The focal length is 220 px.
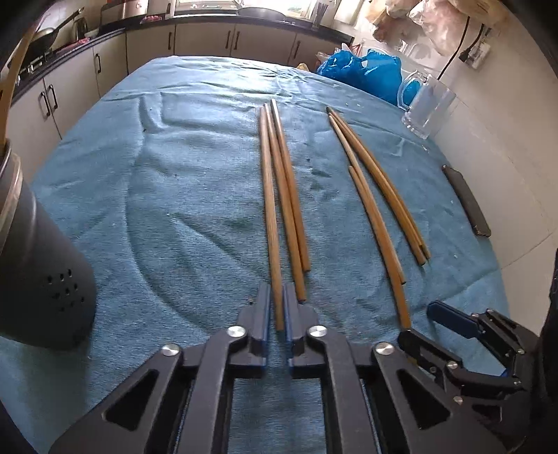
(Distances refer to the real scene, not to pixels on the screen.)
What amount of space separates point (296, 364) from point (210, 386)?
0.105 feet

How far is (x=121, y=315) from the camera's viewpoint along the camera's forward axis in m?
0.10

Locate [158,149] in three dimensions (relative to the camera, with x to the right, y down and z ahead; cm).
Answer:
(-11.0, -7.8, 16.6)

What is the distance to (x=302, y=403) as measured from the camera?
0.10m

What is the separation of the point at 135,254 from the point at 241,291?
7.4cm

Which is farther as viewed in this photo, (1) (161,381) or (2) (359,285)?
(2) (359,285)

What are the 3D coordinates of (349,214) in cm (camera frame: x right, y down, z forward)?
(6.5, -1.7, 18.3)

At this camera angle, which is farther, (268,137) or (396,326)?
(268,137)

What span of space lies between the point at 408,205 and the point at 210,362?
9.85 inches

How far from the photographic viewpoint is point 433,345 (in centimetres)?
9.6

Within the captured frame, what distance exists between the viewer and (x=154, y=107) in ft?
0.65

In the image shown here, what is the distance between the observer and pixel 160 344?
0.10 metres

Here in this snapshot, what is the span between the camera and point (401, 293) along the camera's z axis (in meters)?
0.15

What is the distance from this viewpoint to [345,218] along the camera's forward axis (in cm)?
17.9

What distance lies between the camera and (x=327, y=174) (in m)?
0.20

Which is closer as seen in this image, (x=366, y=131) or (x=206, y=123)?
(x=206, y=123)

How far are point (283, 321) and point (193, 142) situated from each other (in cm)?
17.3

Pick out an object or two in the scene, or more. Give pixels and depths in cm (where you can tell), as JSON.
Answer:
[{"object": "dark holder cup", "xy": [38, 279]}, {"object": "blue towel", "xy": [174, 192], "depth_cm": 14.8}, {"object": "dark phone", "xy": [467, 203]}, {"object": "clear glass jug", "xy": [427, 105]}]
